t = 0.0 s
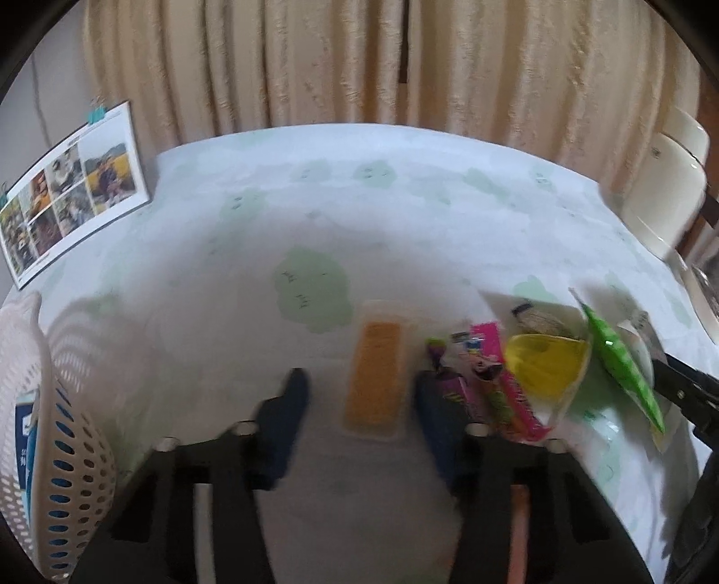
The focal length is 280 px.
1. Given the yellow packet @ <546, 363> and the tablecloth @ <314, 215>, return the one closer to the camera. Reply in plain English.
The yellow packet, by the look of it.
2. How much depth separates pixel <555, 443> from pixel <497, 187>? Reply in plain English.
Approximately 20.2 centimeters.
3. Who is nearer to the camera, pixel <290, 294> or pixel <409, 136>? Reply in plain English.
Pixel <290, 294>, I think.
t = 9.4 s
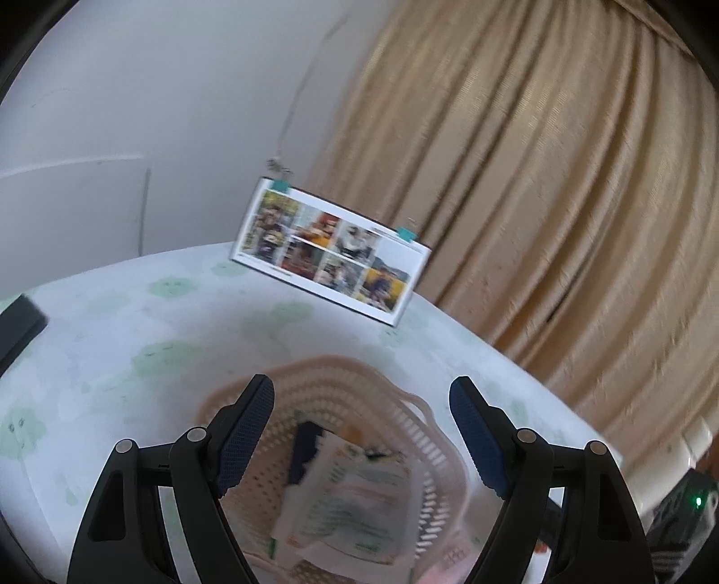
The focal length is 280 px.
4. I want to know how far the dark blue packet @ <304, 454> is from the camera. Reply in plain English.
18.0 centimeters from the camera.
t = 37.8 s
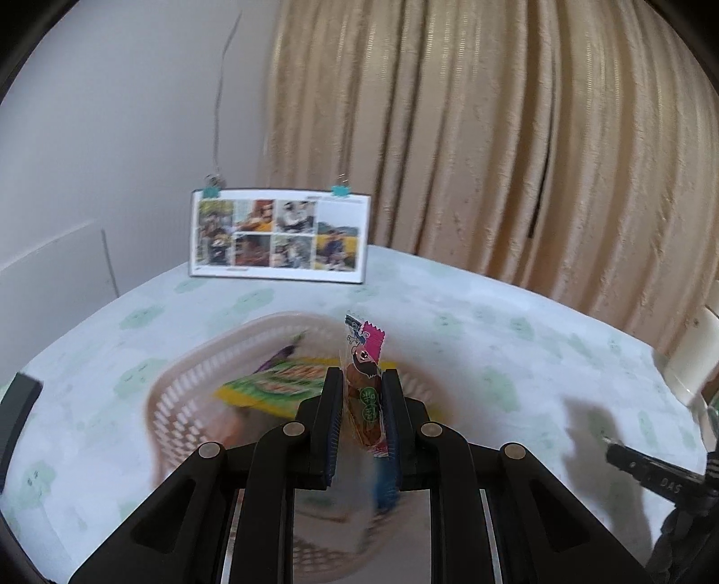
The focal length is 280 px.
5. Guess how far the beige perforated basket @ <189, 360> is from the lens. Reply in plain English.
The beige perforated basket @ <189, 360> sits about 16.0 centimeters away.
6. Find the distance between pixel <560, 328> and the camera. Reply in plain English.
About 39.9 centimeters from the camera.
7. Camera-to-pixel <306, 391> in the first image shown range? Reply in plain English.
Depth: 11.4 centimeters.
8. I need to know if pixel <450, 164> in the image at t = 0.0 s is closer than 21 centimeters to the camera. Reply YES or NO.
NO
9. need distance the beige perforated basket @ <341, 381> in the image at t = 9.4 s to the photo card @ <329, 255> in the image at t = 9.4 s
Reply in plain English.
About 23.6 centimeters apart.
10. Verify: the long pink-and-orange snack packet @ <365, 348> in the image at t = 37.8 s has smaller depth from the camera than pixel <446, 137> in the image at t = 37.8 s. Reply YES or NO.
YES
